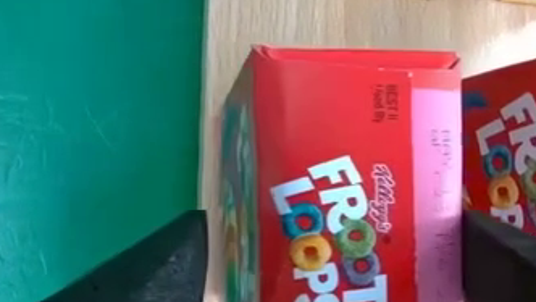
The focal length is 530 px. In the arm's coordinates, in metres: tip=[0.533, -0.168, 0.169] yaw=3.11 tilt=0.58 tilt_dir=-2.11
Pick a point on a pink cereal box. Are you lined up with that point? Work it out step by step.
Pink cereal box: at (339, 236)
Spot straight below the gripper: (346, 235)
Offset right in the image ≈ -0.009 m
Offset up in the image ≈ 0.001 m
Image right, in the arm's axes = (cos(yaw), sin(yaw)) = (cos(3.11), sin(3.11)) = (-1.000, 0.032)
Image up, in the arm's axes = (-sin(yaw), cos(yaw)) = (-0.032, -1.000)
Move = offset right × image right + offset up × image up = -0.009 × (-1.000, 0.032) + 0.001 × (-0.032, -1.000) = (0.009, -0.001) m
New position = tip + move = (0.533, -0.168) + (0.009, -0.001) = (0.542, -0.169) m
Distance to move = √(0.009² + (-0.001)²) = 0.009 m
Lined up (within 0.02 m)? 0.009 < 0.02, so yes
